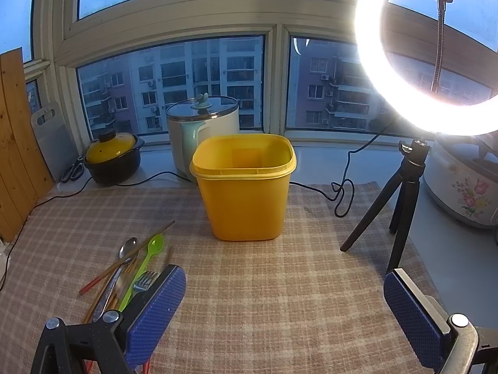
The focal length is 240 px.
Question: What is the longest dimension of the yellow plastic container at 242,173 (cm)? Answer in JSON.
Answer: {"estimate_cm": 17.0}

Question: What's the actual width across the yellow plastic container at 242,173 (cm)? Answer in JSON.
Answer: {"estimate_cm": 12.0}

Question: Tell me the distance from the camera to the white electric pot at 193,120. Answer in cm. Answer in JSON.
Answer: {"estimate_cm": 43.4}

